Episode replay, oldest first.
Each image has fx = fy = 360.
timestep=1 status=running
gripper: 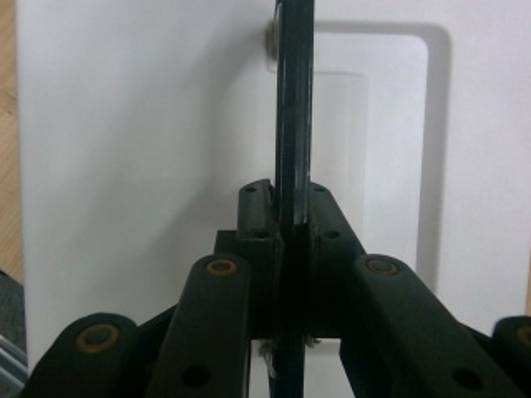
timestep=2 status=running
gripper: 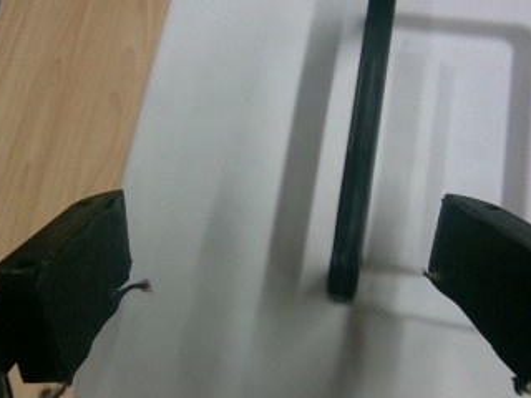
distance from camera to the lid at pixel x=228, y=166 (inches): 5.3
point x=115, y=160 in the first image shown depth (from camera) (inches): 6.6
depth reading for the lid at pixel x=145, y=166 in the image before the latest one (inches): 6.7
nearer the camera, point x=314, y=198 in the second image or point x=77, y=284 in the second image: point x=77, y=284 in the second image
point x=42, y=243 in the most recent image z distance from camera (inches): 2.7
